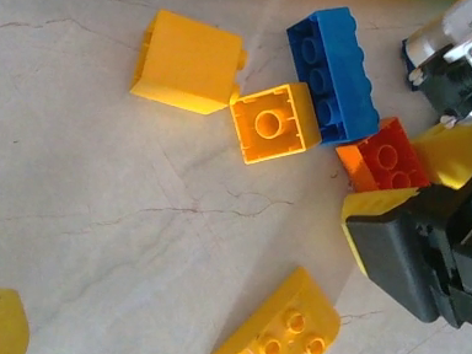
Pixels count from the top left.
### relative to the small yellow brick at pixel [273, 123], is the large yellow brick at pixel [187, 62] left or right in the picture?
left

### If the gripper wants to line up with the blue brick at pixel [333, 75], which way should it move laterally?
right

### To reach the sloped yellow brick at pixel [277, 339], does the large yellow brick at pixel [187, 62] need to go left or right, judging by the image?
right

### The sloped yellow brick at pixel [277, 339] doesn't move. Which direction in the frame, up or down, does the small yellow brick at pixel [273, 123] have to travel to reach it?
down

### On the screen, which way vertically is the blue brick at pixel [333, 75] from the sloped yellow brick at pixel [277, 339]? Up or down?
up

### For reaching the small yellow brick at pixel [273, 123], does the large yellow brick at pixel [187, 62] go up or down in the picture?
down

